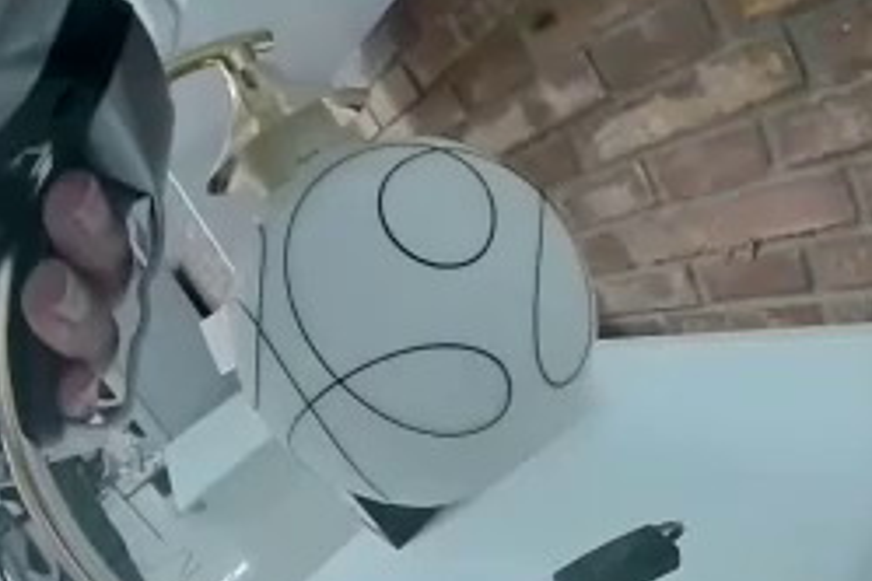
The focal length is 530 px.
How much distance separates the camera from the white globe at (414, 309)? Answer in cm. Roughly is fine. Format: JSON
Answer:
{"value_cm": 14}
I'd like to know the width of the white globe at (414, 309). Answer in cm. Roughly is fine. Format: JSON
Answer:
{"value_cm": 11}
